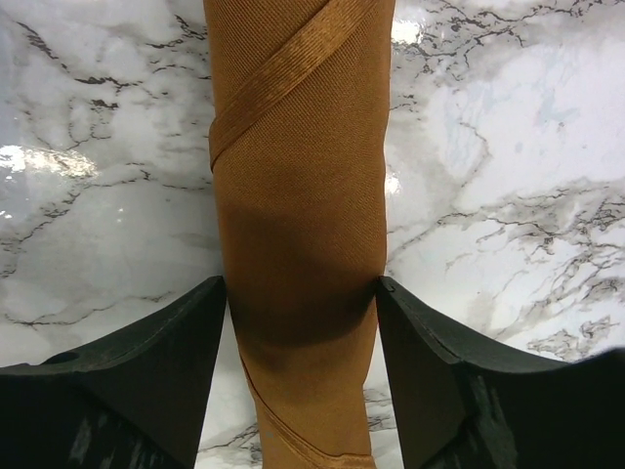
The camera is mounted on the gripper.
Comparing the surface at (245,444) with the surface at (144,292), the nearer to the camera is the surface at (144,292).
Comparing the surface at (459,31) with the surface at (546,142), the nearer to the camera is the surface at (459,31).
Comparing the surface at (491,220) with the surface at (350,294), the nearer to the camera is the surface at (350,294).
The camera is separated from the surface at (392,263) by 0.175 m.
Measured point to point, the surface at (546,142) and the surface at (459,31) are 0.069 m apart.
